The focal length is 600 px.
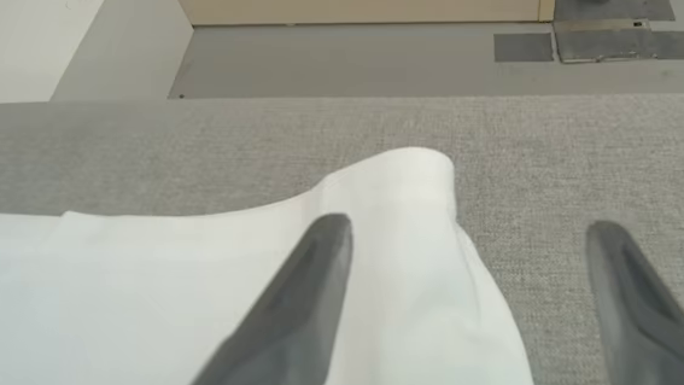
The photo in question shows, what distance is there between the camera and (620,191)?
0.183 m

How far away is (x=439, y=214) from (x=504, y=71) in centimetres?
58.8

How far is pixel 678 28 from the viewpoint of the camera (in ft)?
2.207

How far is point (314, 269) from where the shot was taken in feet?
0.306

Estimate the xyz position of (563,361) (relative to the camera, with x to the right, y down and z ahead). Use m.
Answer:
(0.059, 0.045, 0.152)

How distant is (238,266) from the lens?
0.188 metres

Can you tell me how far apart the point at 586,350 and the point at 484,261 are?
39mm

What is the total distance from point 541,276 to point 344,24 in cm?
66.7

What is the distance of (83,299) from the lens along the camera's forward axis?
19.2 centimetres

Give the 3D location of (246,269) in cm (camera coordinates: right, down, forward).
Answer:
(-2.7, 2.3, 18.6)

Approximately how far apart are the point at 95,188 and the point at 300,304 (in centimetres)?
15.8

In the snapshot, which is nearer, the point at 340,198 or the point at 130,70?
the point at 340,198

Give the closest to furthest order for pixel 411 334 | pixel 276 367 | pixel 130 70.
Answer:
pixel 276 367 < pixel 411 334 < pixel 130 70

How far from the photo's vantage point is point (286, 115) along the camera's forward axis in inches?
9.23

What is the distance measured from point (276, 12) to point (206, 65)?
11.3 cm

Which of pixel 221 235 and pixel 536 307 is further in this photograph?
pixel 221 235

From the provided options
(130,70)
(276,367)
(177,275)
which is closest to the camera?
(276,367)

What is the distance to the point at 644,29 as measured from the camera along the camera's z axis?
682 millimetres

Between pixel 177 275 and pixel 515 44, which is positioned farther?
pixel 515 44

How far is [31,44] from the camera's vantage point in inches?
25.18

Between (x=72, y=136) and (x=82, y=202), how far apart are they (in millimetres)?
40

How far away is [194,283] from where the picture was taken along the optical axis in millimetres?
187

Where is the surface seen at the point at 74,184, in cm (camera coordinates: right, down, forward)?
(-9.2, -0.3, 22.7)
